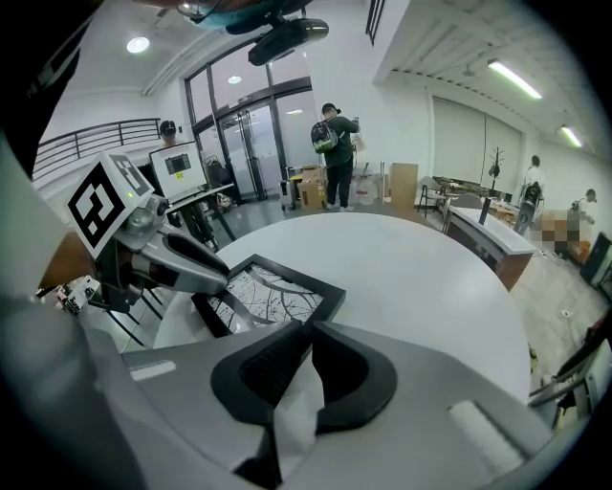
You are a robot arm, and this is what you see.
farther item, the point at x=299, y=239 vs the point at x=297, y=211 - the point at x=297, y=211
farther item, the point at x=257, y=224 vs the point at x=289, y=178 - the point at x=289, y=178
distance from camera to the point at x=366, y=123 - 2.14 meters
